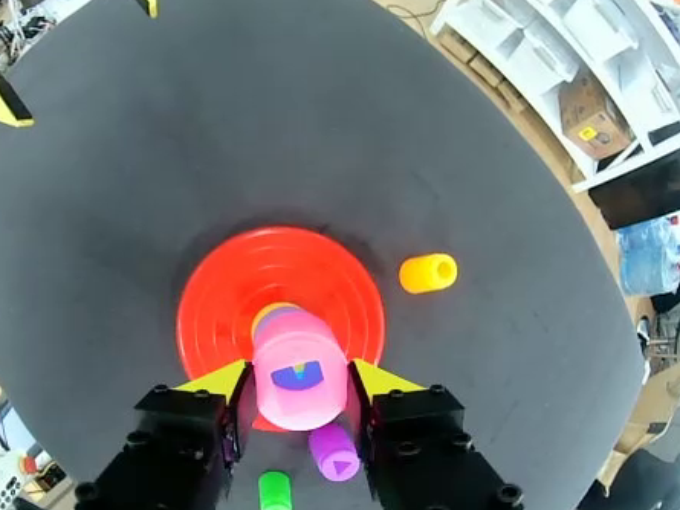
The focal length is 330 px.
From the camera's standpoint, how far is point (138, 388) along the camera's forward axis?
0.738ft

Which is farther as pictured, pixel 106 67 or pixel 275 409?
pixel 106 67

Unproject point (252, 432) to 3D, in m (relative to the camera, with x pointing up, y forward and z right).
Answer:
(-0.155, 0.242, -0.072)

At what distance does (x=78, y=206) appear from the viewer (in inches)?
9.08

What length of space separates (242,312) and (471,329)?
222 mm

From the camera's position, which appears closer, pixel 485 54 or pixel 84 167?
pixel 84 167

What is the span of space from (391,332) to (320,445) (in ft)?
0.388

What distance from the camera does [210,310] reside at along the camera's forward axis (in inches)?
9.06

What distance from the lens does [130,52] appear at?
0.259 metres

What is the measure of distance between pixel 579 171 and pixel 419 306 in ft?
5.455

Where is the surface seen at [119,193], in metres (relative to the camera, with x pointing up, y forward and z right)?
(0.057, 0.243, -0.201)

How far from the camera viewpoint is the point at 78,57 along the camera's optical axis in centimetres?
24.2

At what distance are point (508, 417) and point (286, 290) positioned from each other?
293mm

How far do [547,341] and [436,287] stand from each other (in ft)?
0.691

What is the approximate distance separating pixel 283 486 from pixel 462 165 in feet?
1.189

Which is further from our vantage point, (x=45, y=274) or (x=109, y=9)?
(x=109, y=9)

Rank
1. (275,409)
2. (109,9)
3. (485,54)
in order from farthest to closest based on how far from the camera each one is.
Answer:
(485,54)
(109,9)
(275,409)

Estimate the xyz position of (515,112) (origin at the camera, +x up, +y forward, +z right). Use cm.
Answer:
(66.4, 126.0, 84.7)

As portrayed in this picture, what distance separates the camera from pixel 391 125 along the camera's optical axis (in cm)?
31.5

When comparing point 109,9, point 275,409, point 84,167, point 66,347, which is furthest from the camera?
point 109,9

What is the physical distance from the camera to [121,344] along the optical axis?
0.745 feet

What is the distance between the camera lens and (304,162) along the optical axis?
0.288m

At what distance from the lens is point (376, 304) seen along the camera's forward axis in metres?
0.262
